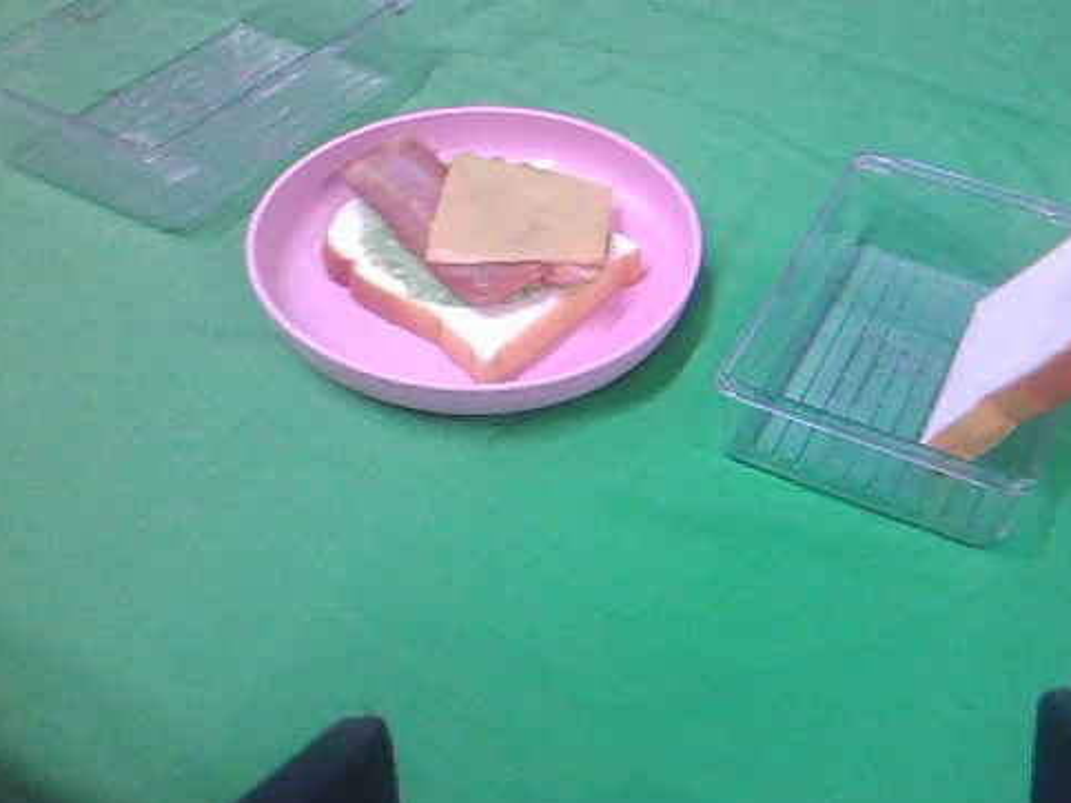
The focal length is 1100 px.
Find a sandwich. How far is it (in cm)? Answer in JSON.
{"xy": [486, 256], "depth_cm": 49.7}
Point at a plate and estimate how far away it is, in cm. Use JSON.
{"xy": [353, 344], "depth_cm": 49.5}
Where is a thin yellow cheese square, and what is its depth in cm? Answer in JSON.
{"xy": [506, 211], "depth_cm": 52.2}
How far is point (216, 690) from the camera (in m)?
0.388
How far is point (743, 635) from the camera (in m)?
0.419
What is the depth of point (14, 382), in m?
0.471
